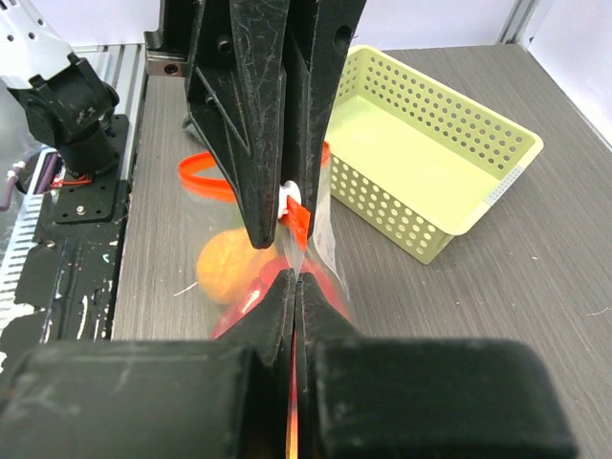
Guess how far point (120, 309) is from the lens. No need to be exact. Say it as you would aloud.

forty centimetres

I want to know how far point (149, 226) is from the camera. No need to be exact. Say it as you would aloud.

forty-six centimetres

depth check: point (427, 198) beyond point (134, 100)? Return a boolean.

false

